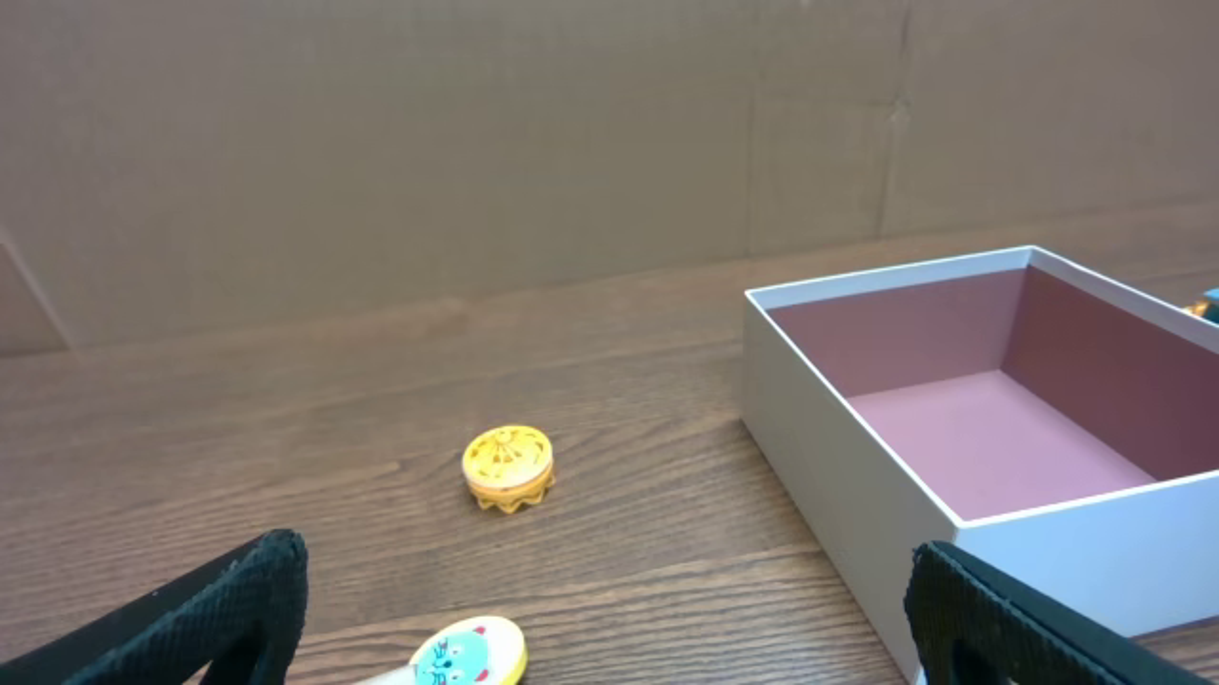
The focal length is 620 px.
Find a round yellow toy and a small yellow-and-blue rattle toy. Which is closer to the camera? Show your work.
Round yellow toy: at (507, 467), depth ≈ 34.2 cm
Small yellow-and-blue rattle toy: at (469, 655), depth ≈ 25.1 cm
Compare the depths: 25.1 < 34.2
Closer: small yellow-and-blue rattle toy
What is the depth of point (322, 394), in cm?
46.8
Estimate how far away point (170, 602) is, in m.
0.069
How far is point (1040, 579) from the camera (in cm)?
21.2
